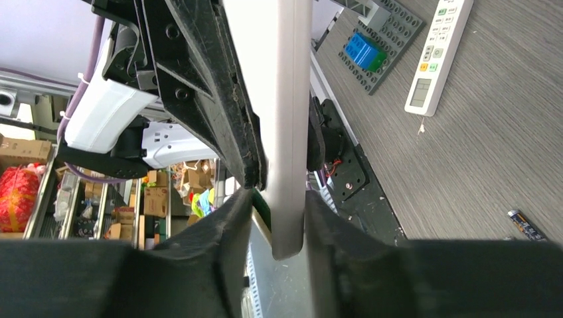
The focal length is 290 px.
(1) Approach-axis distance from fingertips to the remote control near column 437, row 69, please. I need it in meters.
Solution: The remaining forward travel before the fingers are even with the remote control near column 437, row 69 is 0.232 m.
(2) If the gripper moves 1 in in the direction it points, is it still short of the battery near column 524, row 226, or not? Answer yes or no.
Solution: yes
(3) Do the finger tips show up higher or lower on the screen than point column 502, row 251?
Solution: The finger tips are higher in the picture.
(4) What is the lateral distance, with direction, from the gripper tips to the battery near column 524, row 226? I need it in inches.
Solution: The side-to-side move that centers the gripper on the battery near column 524, row 226 is 9.2 in right.
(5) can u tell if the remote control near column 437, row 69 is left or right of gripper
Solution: Compared with the jaws, the remote control near column 437, row 69 is off to the right.
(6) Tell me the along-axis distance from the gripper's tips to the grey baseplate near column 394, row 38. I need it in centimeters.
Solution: Moving straight along its axis, the tool tip reaches the level of the grey baseplate near column 394, row 38 after 33.8 cm.
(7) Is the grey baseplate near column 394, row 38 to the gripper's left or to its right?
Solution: The lateral correction needed for the grey baseplate near column 394, row 38 is to the right.
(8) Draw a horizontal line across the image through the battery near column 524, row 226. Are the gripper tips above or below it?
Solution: The gripper tips appear above the battery near column 524, row 226 in the image.
